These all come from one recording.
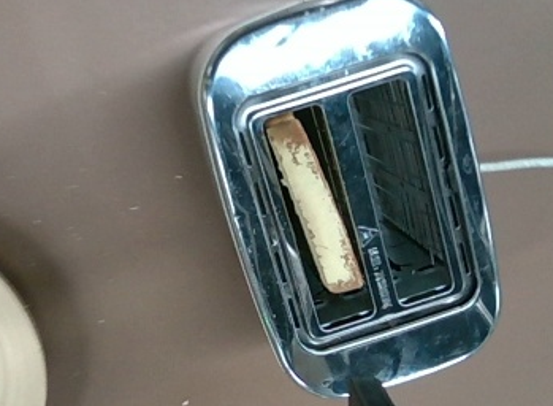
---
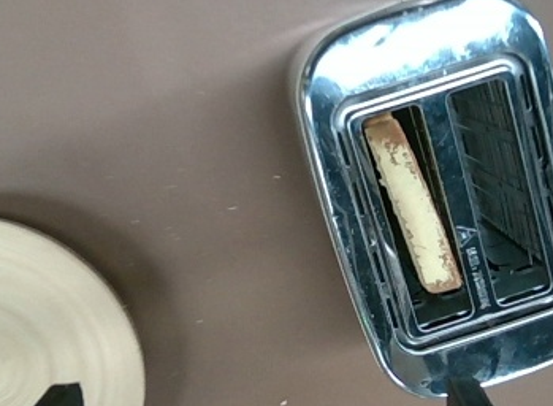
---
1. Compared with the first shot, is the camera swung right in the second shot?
No.
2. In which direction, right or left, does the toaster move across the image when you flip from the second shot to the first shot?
Left.
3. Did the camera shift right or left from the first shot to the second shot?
Left.
